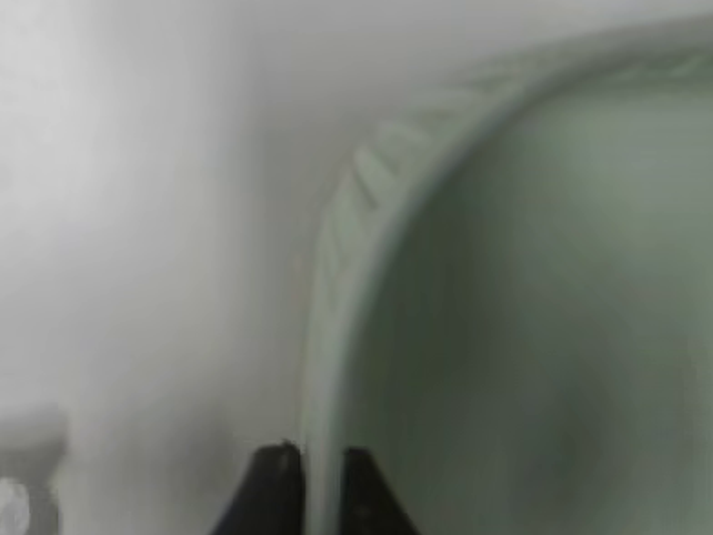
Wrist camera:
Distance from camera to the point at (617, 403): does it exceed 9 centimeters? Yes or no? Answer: Yes
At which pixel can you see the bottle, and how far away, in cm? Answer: No bottle visible
